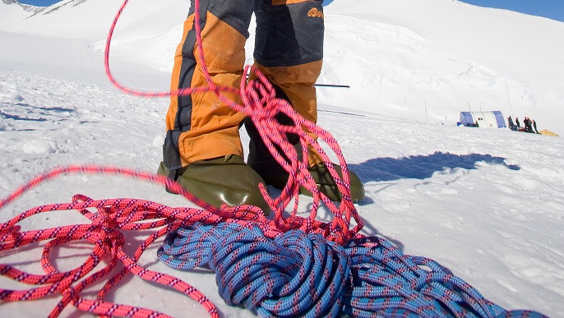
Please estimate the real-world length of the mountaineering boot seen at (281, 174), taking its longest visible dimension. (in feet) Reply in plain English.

1.2ft.

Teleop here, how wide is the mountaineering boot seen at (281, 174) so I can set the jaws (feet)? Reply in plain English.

Probably around 0.5ft.

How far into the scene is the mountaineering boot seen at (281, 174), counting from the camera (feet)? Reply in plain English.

Looks like 5.3ft.

